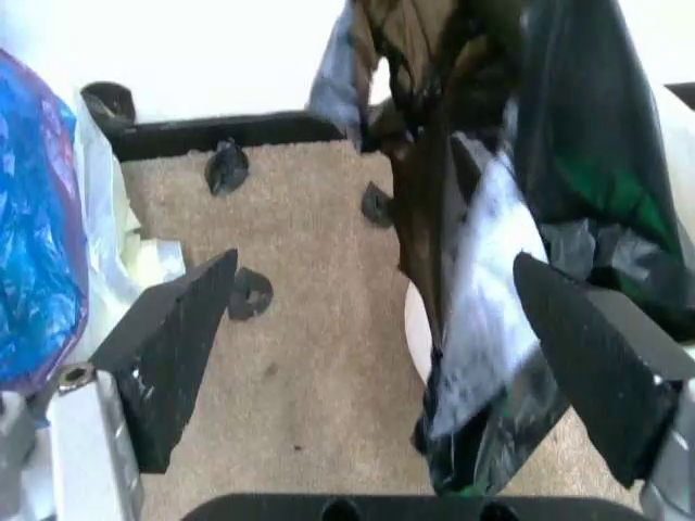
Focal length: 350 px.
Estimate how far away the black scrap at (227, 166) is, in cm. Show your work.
Real span: about 6.9 cm
Endpoints: (205, 175), (247, 159)
Span in the image = sqrt((247 - 205)^2 + (175 - 159)^2) = 45 px
Depth = focal length * real span / span in the image = 350 * 6.9 / 45 = 53.7 cm
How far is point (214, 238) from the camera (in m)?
0.533
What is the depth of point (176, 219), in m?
0.537
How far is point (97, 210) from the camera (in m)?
0.414
